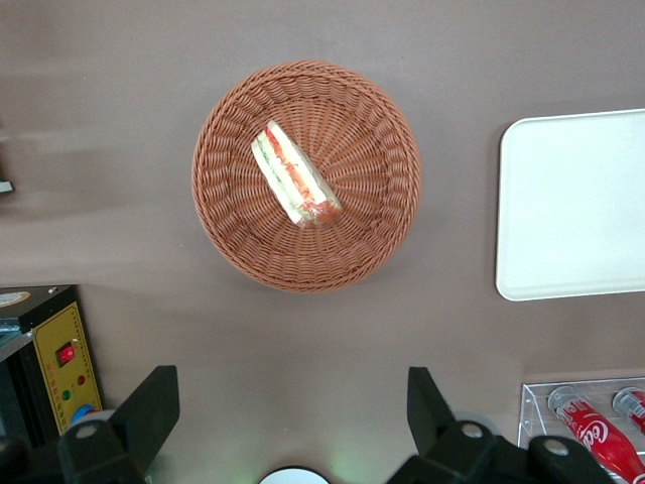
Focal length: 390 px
Input: In which direction and by how much should the end effector translate sideways to align with the reddish-brown wicker basket at pixel [346, 123]?
a: left by 4.2 cm
b: right by 4.2 cm
Output: b: right by 4.2 cm
Input: wrist view, how much up or down to line the jaws with the reddish-brown wicker basket at pixel [346, 123]?
a: down by 15.5 cm
b: up by 15.5 cm
Output: b: up by 15.5 cm
Input: Looking down the gripper's axis, how far ahead of the tips is the reddish-brown wicker basket at pixel [346, 123]?
a: 70.4 cm
b: 38.5 cm
Output: b: 38.5 cm
